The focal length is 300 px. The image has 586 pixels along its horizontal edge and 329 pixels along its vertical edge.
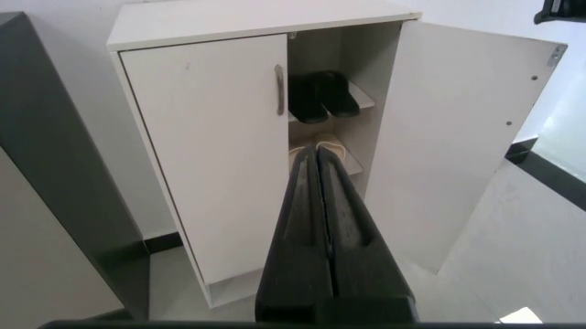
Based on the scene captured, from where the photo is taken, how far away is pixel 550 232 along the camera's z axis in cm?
114.4

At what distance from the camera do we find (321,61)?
2.695 ft

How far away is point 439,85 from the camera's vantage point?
55.4 cm

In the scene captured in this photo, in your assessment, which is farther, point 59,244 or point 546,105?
point 546,105

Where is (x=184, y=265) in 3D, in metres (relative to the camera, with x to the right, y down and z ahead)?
(-0.358, 0.330, 1.030)

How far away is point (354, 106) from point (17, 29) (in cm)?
64.3

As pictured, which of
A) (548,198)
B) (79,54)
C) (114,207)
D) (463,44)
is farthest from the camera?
(548,198)

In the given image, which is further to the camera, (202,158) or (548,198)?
(548,198)

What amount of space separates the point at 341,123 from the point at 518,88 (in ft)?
1.544

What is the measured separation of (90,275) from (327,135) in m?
0.707

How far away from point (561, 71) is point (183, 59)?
60.58 inches

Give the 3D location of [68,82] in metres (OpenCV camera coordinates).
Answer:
(-0.489, -0.190, 0.669)

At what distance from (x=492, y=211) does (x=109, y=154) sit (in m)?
1.350

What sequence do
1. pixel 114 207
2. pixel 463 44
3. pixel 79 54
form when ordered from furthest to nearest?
pixel 114 207
pixel 79 54
pixel 463 44

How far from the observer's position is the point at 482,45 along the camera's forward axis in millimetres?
478

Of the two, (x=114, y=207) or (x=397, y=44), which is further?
(x=114, y=207)

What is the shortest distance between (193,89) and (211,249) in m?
0.420

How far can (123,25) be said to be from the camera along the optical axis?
48.5 centimetres

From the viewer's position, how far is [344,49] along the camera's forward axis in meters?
0.789

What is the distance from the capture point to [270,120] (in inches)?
22.10

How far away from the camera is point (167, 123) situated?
0.497 metres

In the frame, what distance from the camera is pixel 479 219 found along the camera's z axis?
115.6 centimetres

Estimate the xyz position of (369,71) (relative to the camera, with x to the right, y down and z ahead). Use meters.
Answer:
(0.182, -0.222, 0.693)
